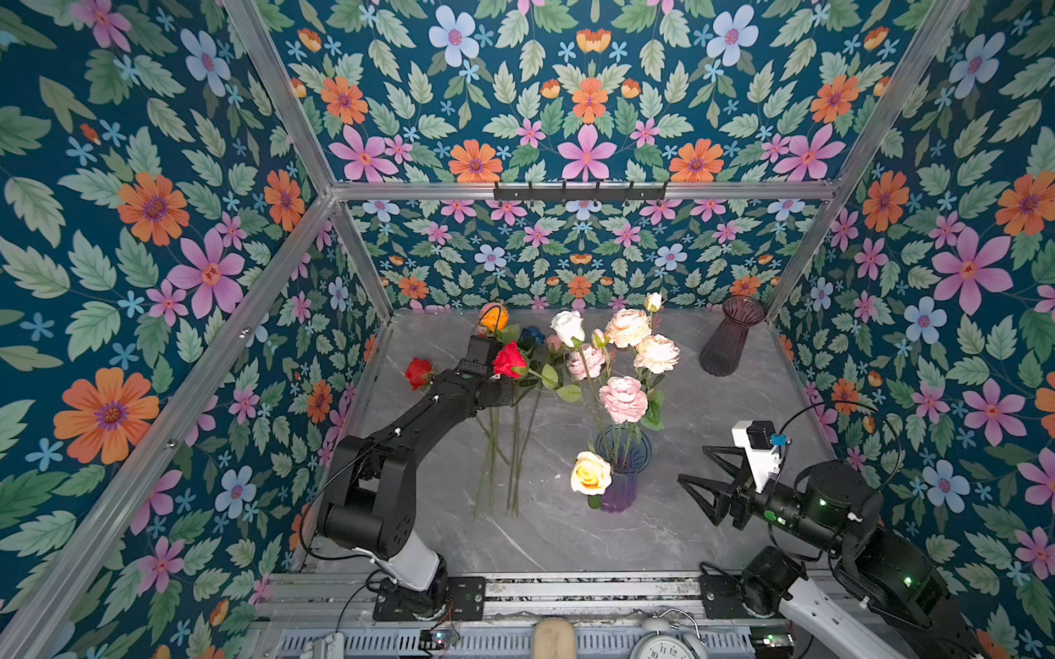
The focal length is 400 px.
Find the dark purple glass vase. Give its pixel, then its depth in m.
(721, 355), 1.078 m
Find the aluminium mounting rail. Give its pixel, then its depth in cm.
(650, 596), 76.7 cm
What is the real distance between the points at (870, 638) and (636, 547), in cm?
37.5
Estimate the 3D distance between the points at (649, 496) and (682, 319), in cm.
56.2
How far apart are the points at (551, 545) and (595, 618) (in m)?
0.15
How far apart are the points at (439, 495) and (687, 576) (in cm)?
53.1
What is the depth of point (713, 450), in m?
0.65
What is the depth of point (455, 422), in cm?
61.7
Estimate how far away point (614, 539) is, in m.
0.82
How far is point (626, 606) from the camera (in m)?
0.74
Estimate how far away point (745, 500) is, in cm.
53.2
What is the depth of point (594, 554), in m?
0.80
